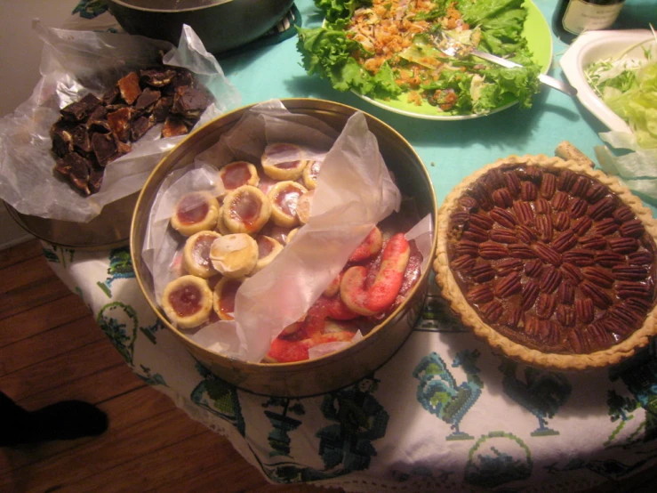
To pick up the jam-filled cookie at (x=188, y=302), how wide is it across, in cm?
4.5 cm
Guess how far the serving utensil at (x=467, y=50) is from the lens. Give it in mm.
731 mm
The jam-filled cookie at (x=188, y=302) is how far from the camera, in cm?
54.7 cm
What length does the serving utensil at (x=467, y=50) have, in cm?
18.1 cm
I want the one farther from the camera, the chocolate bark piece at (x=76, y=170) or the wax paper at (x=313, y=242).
the chocolate bark piece
